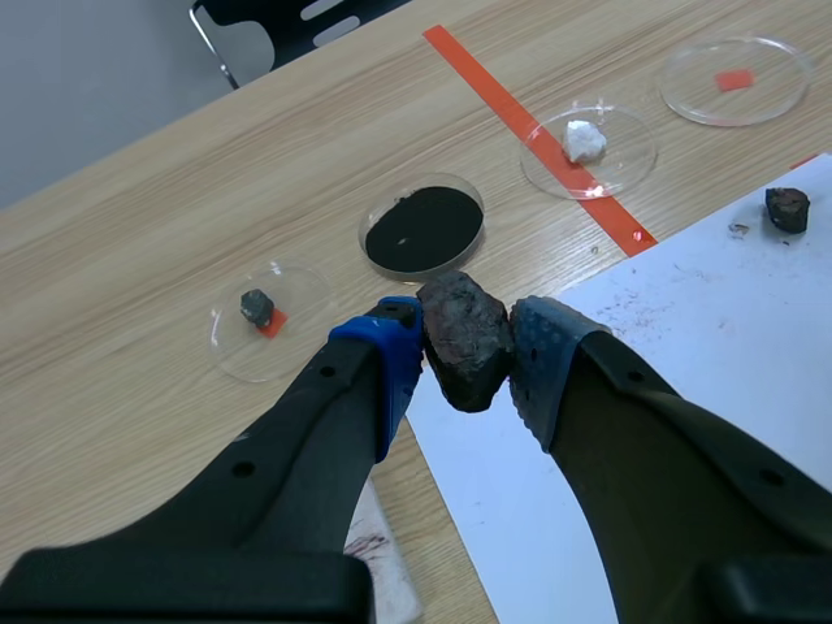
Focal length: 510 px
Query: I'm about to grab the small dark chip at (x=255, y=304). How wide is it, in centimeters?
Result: About 2.5 centimeters.
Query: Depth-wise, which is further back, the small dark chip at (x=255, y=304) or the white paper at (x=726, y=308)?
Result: The small dark chip.
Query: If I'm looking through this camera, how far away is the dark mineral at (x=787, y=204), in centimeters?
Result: About 27.9 centimeters.
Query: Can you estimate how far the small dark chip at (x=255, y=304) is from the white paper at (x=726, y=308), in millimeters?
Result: About 282 millimeters.
